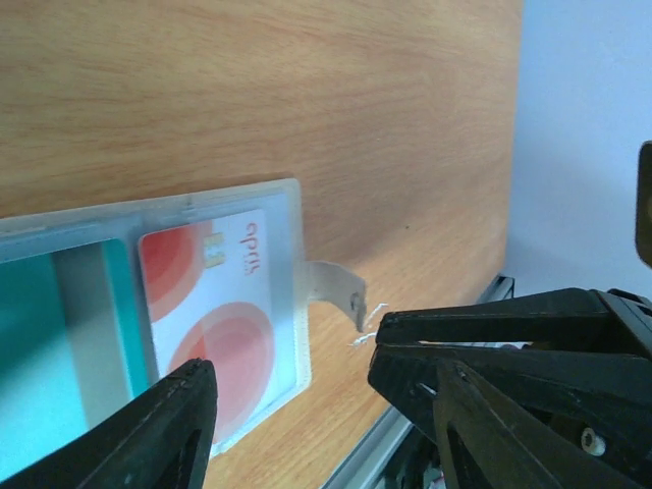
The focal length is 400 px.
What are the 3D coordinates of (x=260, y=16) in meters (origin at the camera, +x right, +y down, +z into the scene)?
(-0.024, -0.087, 0.153)

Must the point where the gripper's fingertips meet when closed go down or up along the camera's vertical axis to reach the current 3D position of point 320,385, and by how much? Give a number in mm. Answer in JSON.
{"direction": "down", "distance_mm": 46}

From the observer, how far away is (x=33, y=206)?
0.101 m

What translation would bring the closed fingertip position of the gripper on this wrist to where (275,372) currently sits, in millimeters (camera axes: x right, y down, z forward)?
(-22, 25, 85)

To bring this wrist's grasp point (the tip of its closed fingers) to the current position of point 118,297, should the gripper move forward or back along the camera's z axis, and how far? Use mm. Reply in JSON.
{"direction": "forward", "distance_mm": 18}

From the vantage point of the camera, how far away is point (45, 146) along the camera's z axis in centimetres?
10.2

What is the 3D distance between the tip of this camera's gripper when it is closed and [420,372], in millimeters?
45

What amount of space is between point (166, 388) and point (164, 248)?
2.34 inches

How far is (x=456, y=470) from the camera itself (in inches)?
3.13

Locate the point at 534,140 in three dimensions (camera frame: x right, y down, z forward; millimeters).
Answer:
(283, -136, 529)

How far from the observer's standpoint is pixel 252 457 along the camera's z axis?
182mm

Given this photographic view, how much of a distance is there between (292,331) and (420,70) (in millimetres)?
195

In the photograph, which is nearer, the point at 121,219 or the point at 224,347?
the point at 121,219

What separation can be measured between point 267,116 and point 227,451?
5.58 inches

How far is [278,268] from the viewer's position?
17.1 centimetres

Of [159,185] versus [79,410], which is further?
[159,185]

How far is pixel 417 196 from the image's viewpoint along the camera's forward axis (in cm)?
29.0

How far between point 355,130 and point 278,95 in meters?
0.061

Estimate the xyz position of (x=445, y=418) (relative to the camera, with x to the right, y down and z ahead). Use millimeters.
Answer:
(26, 37, 83)

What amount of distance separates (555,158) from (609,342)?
0.464 meters

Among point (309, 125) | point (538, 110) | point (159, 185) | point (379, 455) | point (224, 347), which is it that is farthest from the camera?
point (538, 110)

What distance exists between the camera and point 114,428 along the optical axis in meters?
0.062

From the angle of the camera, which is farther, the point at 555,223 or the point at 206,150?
the point at 555,223

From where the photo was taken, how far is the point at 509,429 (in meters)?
0.062

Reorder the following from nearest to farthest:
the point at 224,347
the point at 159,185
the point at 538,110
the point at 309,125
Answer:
1. the point at 159,185
2. the point at 224,347
3. the point at 309,125
4. the point at 538,110

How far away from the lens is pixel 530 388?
11.1cm

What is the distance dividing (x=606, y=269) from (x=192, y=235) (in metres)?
0.580
